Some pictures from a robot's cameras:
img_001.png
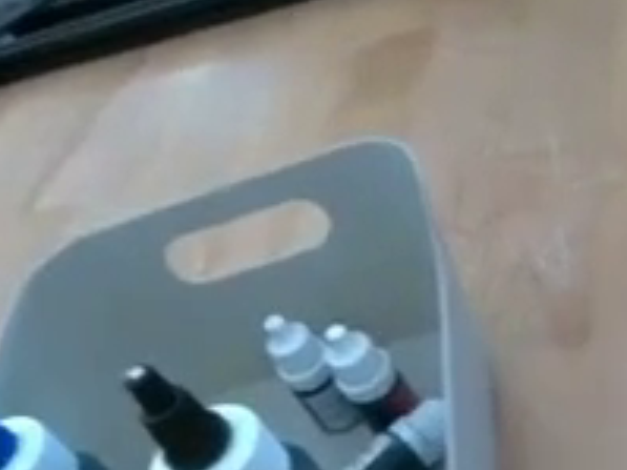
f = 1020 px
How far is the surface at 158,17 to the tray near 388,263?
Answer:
approximately 38.5 cm
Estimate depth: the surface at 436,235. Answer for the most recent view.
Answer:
approximately 29.6 cm
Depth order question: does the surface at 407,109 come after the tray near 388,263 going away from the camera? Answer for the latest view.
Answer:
yes
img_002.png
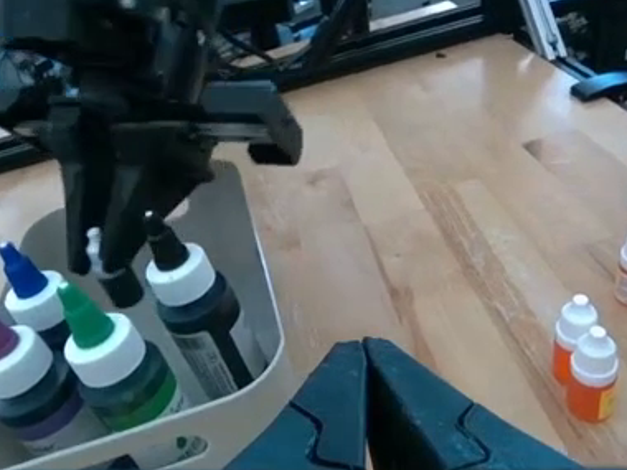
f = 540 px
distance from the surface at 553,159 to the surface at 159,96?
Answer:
approximately 29.4 cm
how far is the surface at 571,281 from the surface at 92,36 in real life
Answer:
approximately 27.9 cm
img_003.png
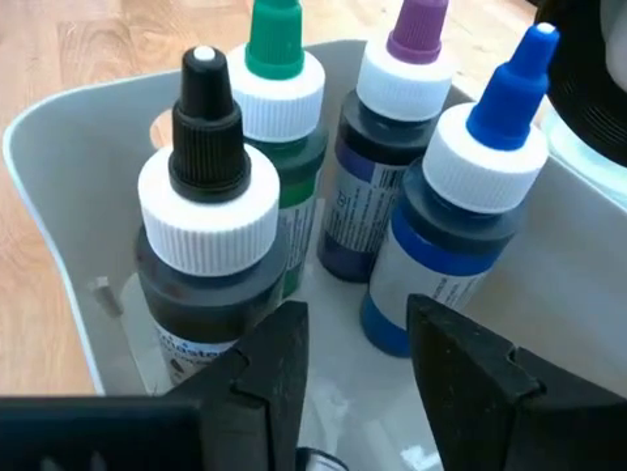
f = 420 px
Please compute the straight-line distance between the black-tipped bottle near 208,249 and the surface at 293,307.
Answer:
approximately 2.5 cm
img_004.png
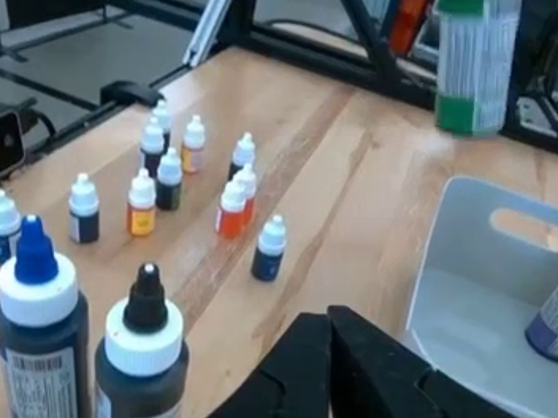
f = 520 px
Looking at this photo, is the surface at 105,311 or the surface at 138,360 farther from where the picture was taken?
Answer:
the surface at 105,311
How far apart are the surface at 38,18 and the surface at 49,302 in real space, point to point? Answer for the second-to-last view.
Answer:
approximately 24.8 cm
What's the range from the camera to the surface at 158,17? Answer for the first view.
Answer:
approximately 68.0 cm
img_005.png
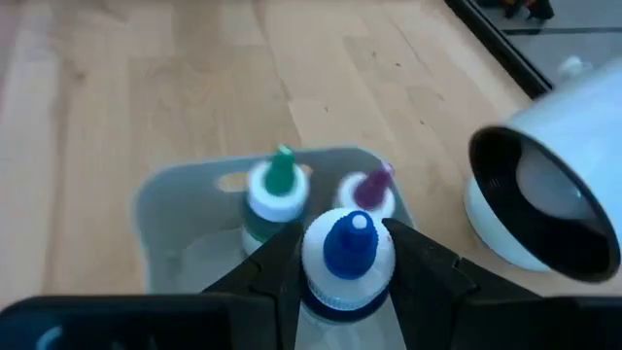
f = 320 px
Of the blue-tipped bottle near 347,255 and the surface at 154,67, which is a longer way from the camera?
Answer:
the surface at 154,67
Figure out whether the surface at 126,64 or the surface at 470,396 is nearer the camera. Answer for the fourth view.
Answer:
the surface at 470,396
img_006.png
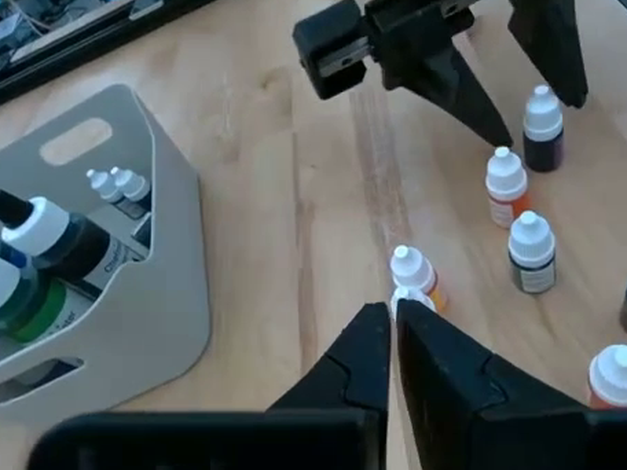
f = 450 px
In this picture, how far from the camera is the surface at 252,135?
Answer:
approximately 36.3 cm
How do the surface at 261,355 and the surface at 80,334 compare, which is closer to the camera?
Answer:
the surface at 80,334
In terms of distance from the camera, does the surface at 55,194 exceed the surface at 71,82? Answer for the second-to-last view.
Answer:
no
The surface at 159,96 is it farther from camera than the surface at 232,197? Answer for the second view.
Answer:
no
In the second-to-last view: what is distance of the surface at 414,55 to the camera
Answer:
approximately 39.2 cm
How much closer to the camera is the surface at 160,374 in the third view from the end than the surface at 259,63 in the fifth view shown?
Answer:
15.5 cm
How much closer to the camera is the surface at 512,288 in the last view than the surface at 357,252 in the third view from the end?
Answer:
19.3 cm
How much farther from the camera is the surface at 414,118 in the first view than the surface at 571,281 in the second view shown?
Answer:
18.2 cm
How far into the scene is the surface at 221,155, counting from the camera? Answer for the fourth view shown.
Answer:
approximately 47.5 cm
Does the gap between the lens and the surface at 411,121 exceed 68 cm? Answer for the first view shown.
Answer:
no
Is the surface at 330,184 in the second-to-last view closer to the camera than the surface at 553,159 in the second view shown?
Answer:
yes
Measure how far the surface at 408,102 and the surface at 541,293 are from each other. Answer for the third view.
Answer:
approximately 8.1 cm
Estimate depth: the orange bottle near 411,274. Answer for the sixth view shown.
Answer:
approximately 18.5 cm
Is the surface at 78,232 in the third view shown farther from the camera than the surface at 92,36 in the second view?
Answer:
no
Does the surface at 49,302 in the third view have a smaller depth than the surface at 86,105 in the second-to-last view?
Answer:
yes
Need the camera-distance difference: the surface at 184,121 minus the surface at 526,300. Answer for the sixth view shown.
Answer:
approximately 22.2 cm
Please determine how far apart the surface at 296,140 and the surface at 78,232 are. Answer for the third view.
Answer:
approximately 7.6 cm
